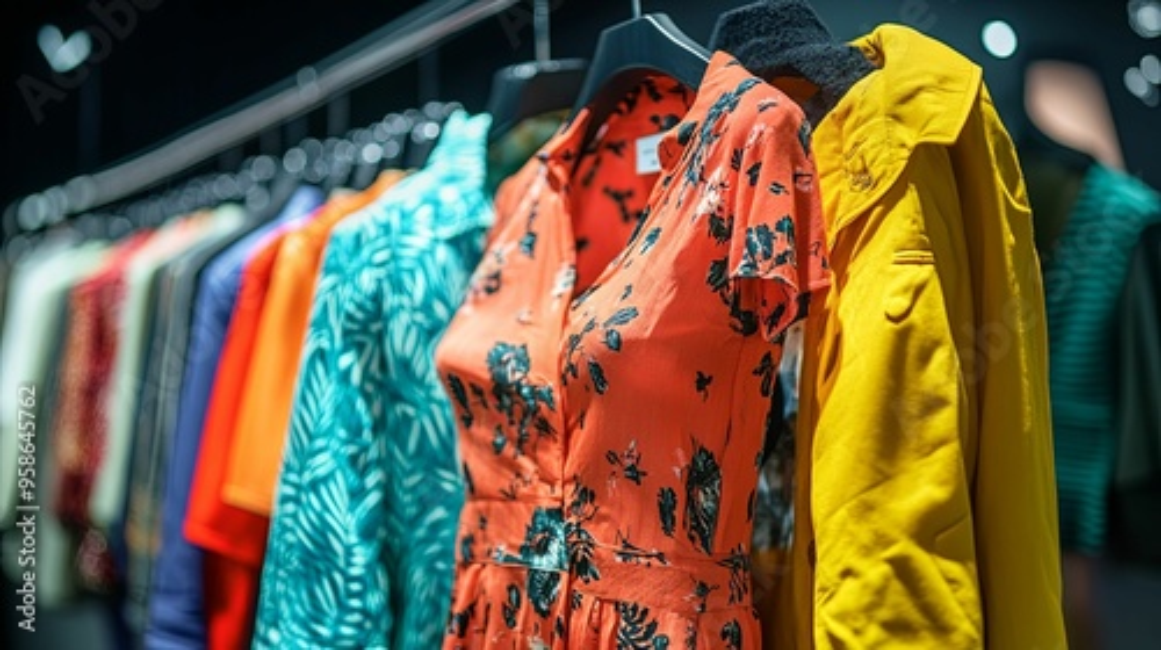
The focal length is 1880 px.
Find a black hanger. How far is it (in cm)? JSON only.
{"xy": [637, 63], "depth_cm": 190.0}
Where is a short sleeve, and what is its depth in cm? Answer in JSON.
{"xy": [776, 221], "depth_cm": 162.4}
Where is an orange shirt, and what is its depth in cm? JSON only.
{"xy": [282, 358], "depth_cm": 227.8}
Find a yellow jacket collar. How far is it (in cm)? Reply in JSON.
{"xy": [890, 117], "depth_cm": 165.3}
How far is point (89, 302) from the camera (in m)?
2.878
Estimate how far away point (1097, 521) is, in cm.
169.5
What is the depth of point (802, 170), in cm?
165.6
